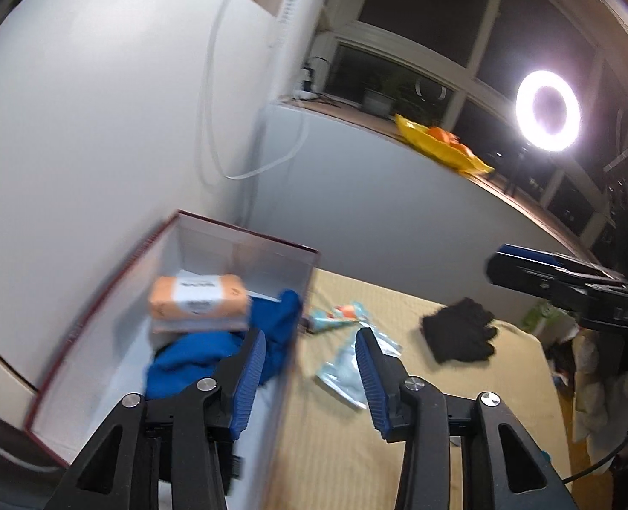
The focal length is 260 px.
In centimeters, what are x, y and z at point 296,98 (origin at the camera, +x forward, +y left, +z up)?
(67.7, 5.1, 46.3)

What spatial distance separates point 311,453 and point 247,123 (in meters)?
0.546

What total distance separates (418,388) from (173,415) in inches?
2.91

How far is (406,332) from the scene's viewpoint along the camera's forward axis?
377 millimetres

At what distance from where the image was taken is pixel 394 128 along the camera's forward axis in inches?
30.65

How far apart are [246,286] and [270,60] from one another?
44.9 centimetres

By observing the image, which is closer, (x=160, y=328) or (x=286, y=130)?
(x=160, y=328)

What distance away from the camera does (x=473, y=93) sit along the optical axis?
96.9 centimetres

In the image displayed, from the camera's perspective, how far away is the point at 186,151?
28.9 centimetres

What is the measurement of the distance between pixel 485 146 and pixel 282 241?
4.624 ft

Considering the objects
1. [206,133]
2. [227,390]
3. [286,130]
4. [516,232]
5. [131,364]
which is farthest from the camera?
[516,232]

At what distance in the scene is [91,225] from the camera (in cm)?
16.0

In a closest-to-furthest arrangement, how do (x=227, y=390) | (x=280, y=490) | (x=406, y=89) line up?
(x=227, y=390), (x=280, y=490), (x=406, y=89)

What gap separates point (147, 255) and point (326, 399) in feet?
0.835

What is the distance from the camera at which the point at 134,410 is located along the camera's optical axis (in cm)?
5.2

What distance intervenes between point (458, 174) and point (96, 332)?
734 millimetres

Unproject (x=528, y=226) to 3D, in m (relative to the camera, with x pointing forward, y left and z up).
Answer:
(0.595, -0.648, 0.095)

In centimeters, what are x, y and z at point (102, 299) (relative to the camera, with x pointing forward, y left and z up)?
(17.6, 18.8, -3.7)

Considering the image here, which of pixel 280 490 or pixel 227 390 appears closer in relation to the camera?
pixel 227 390

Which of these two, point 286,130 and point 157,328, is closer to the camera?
point 157,328

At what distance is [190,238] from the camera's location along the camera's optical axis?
31.4cm

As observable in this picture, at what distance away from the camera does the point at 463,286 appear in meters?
0.754

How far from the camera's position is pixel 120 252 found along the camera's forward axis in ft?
0.702
